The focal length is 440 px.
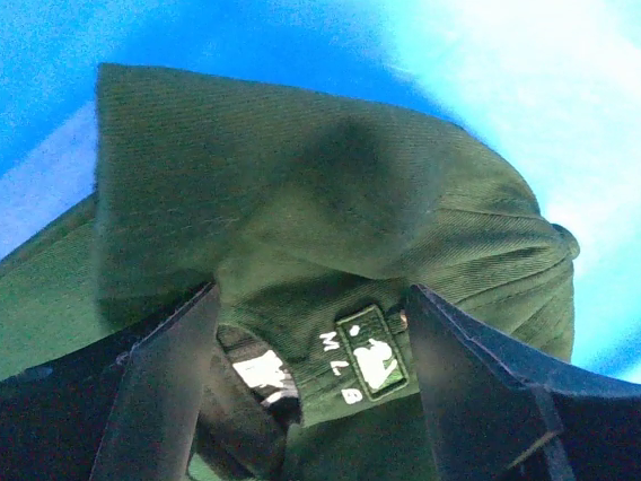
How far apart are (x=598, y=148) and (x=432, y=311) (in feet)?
0.31

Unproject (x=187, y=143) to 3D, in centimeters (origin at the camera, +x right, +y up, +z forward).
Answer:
(-3.6, 2.6, 11.8)

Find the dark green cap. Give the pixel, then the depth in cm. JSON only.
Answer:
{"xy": [332, 185], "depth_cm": 13.0}

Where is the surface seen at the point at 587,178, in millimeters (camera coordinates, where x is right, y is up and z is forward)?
(98, 23, 158)

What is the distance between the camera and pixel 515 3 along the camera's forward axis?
129 millimetres

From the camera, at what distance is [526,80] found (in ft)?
0.46

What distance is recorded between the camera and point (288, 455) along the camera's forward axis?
16.9 centimetres

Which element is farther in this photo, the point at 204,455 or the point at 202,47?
the point at 204,455

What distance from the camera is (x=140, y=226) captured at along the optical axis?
0.401 feet

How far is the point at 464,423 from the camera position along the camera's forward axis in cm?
9.2

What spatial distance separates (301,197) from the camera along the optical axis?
0.425 feet

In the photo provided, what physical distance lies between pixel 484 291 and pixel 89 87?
137mm

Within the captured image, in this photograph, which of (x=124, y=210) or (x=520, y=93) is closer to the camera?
(x=124, y=210)

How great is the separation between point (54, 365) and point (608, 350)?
21.1cm

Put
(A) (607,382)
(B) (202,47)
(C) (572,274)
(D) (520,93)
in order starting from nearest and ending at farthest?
(A) (607,382)
(B) (202,47)
(D) (520,93)
(C) (572,274)

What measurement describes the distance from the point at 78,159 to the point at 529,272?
150mm

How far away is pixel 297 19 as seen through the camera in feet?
0.40

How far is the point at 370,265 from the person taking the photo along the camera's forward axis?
13.9cm
